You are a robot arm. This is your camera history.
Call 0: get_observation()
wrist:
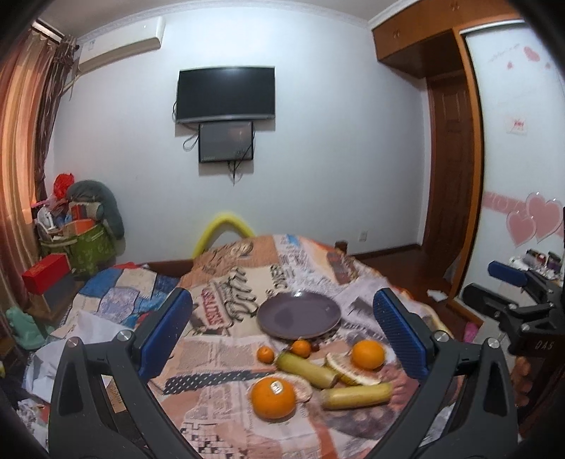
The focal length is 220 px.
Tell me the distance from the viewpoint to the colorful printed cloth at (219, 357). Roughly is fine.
0.3 m
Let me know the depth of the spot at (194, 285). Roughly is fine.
0.7 m
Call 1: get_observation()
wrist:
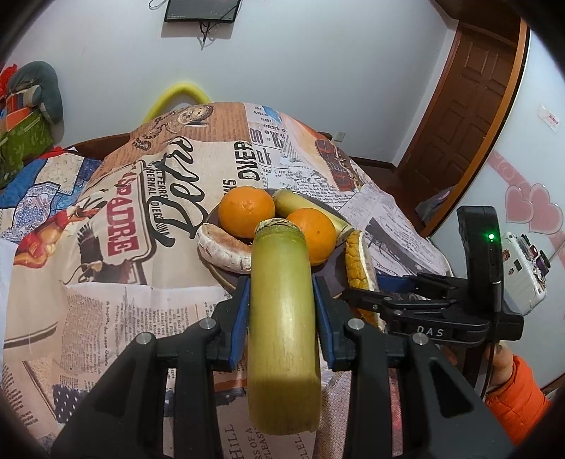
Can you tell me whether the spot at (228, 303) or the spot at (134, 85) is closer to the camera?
The spot at (228, 303)
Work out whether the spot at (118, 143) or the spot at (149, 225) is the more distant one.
The spot at (118, 143)
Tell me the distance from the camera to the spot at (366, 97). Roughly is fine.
1.5 m
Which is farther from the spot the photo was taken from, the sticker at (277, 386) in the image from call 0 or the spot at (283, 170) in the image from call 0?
The spot at (283, 170) in the image from call 0
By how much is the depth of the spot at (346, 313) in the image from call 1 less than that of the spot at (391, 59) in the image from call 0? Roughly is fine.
1.3 m
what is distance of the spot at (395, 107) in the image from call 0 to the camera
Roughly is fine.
1.7 m
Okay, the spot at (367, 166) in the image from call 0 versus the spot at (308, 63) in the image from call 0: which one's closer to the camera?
The spot at (308, 63) in the image from call 0
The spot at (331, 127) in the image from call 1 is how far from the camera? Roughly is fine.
1.6 m
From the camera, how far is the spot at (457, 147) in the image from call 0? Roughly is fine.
1.5 m
